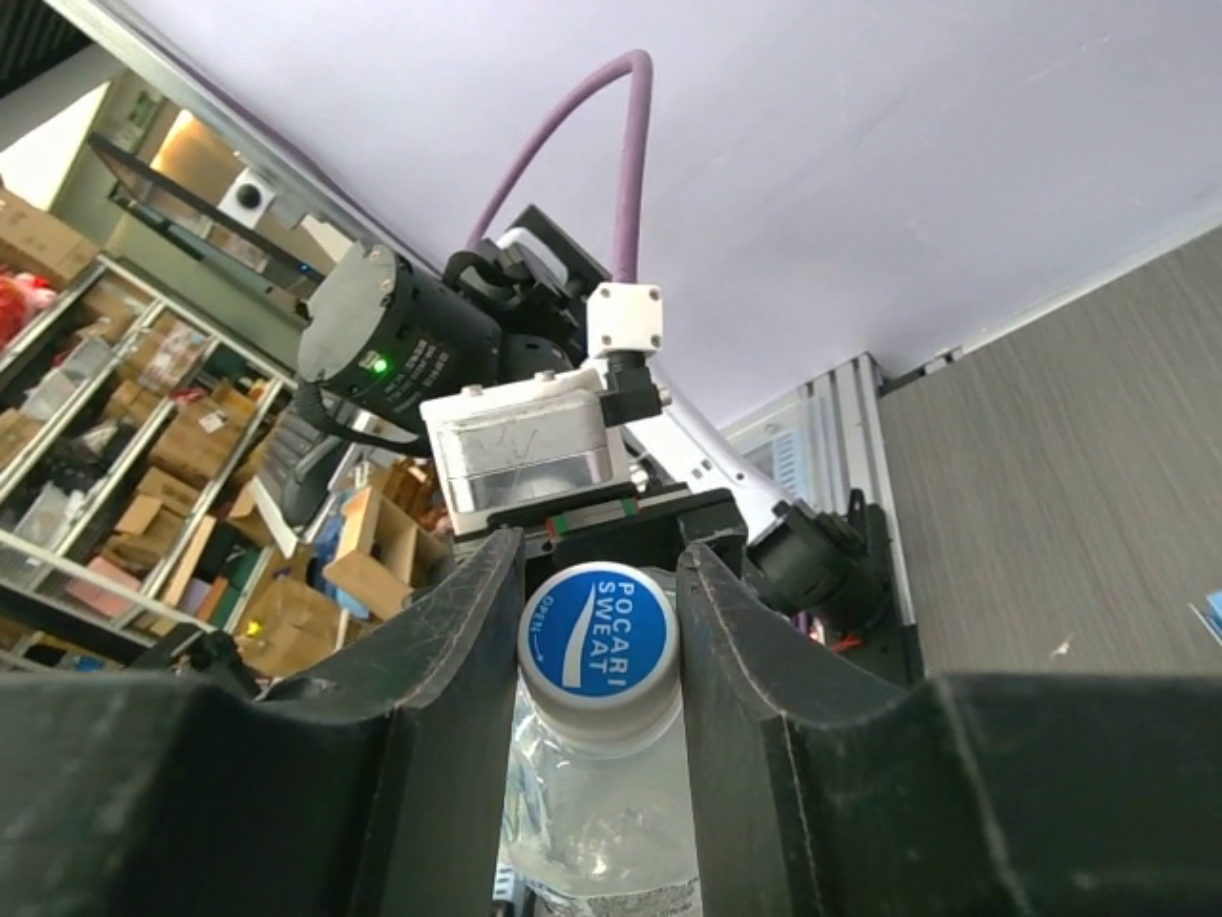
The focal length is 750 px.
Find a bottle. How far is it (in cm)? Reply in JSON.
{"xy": [596, 822], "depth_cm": 15.1}
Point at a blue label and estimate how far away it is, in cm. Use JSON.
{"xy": [596, 621], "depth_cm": 13.5}
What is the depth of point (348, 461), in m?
0.703
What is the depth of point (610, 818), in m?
0.150
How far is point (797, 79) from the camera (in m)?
0.634
